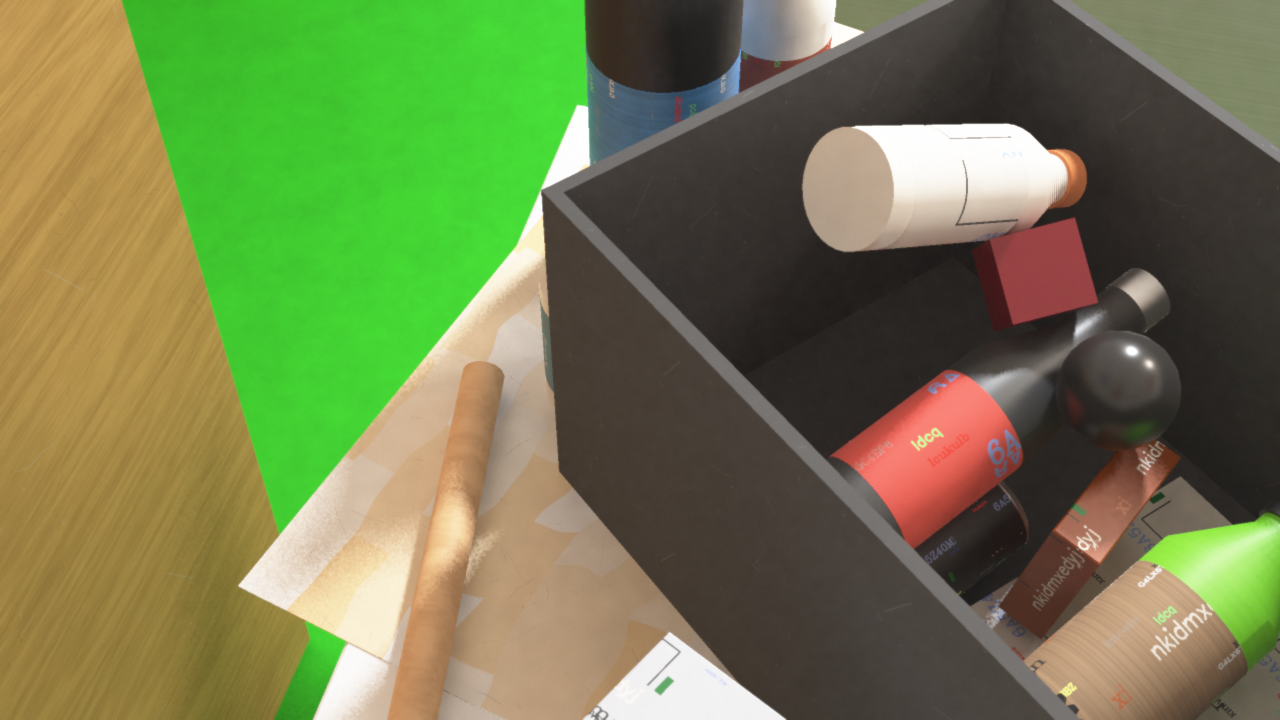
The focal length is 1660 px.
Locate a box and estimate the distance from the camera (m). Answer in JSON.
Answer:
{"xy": [1087, 535], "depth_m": 0.779}

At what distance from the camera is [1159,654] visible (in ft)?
2.405

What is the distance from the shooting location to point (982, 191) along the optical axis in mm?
779

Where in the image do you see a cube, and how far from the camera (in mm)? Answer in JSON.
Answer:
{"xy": [1034, 274], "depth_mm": 805}

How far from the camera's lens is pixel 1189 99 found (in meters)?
0.813

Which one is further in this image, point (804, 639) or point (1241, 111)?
point (1241, 111)

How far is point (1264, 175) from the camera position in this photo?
795 mm

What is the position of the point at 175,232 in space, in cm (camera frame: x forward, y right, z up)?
(135.0, -37.7, 10.3)

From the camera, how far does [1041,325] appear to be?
3.277ft

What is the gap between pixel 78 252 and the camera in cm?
120.5

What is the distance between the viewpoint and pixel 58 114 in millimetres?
1142

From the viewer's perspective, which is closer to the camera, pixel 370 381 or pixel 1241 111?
pixel 1241 111

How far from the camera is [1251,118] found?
54.34 inches

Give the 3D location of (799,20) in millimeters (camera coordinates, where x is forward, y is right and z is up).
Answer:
(975, 93, 199)

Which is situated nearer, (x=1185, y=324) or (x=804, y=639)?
(x=804, y=639)

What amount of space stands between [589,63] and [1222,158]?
0.343 meters

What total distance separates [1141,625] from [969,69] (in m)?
0.330

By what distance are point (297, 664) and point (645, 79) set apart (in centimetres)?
113.0

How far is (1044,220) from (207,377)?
0.806 metres
